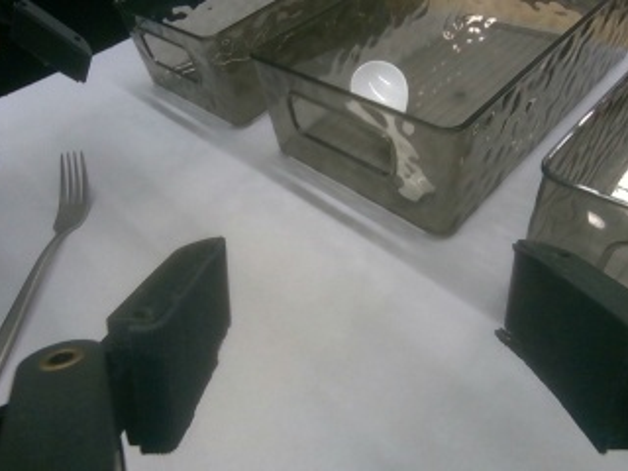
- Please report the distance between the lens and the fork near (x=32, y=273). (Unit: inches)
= 11.1
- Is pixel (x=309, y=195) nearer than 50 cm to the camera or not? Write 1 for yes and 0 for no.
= 1
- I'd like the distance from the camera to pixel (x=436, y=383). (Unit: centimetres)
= 19.1
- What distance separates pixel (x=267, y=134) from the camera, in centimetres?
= 33.9
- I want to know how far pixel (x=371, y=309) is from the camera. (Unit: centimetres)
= 22.2
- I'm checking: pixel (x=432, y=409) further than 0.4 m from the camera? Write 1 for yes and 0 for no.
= 0
